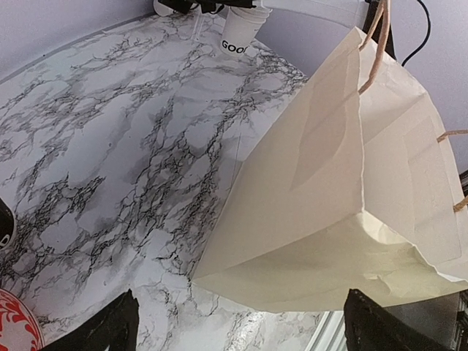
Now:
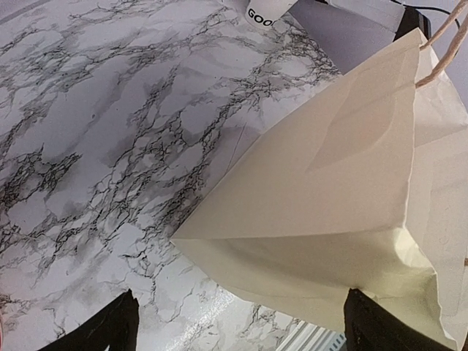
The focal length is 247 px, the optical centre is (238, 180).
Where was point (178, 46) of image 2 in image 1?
[170, 80]
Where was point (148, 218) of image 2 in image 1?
[174, 222]
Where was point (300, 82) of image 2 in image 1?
[278, 94]
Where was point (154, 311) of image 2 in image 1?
[193, 306]
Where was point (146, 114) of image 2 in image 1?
[155, 137]
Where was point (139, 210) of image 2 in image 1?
[164, 217]
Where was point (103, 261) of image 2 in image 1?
[138, 266]
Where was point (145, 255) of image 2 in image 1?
[177, 255]
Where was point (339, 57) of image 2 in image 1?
[309, 65]
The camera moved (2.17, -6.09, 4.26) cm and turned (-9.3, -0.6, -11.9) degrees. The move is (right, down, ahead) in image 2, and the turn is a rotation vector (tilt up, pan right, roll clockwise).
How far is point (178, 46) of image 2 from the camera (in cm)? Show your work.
Same point in image 1: (170, 80)
Lens distortion: too large to triangulate
Depth by eye ≈ 35.7 cm
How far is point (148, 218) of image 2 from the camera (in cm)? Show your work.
Same point in image 1: (174, 222)
Lens distortion: too large to triangulate
Depth by eye ≈ 28.4 cm
